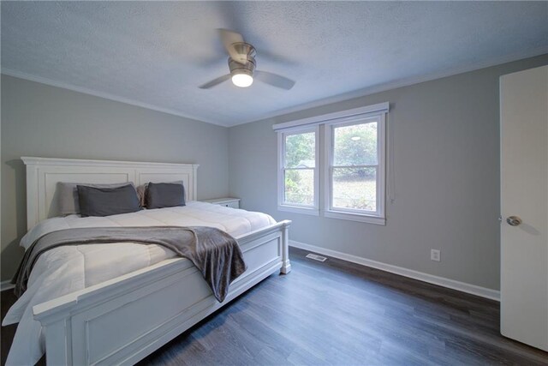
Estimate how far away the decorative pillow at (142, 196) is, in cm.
310.4
